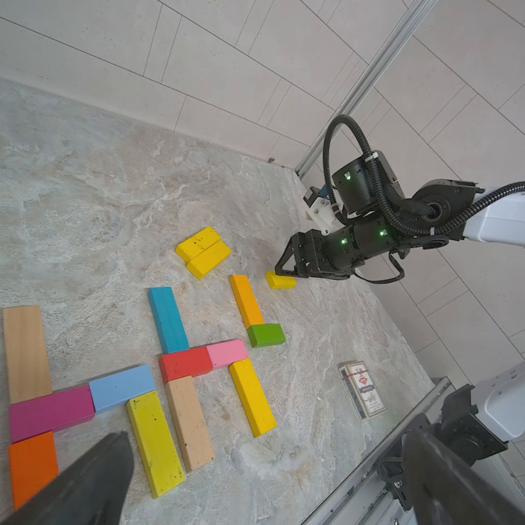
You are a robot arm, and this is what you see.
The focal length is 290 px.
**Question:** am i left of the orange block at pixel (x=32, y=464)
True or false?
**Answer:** false

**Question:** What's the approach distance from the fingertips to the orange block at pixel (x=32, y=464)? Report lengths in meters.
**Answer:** 0.08 m

